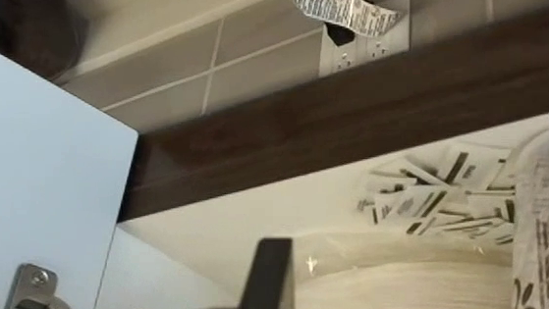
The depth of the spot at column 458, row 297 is 353 mm.
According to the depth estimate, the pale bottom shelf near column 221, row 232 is 399 mm from the camera.
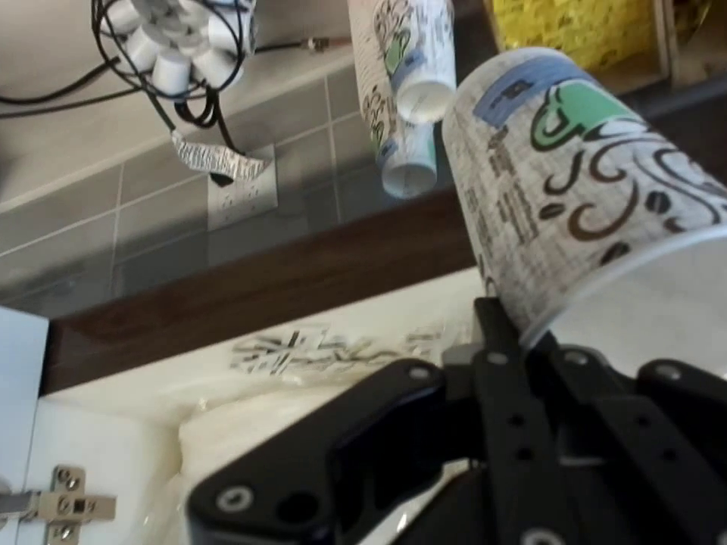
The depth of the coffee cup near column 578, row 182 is 144 mm.
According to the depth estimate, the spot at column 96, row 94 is 1016 mm from the camera.
